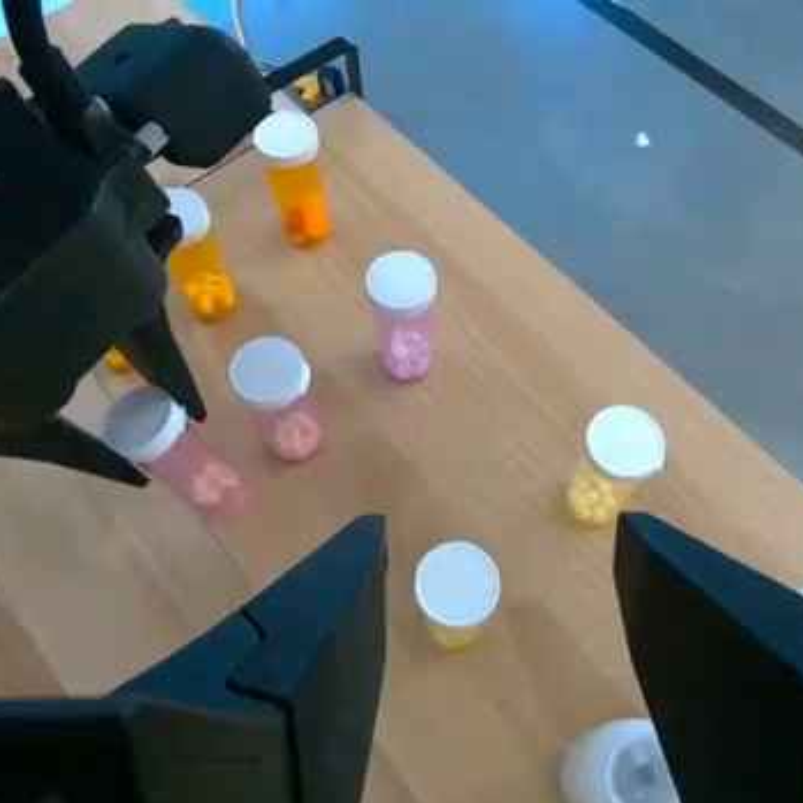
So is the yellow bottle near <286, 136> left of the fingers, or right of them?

Left.

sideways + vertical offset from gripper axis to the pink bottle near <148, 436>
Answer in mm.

It's 109 millimeters to the left and 38 millimeters down.

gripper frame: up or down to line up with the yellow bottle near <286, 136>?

Go up.

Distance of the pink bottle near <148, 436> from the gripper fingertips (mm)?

176 millimeters from the fingertips.

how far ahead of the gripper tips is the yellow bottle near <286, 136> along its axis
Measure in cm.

That'd be 23.7 centimeters.

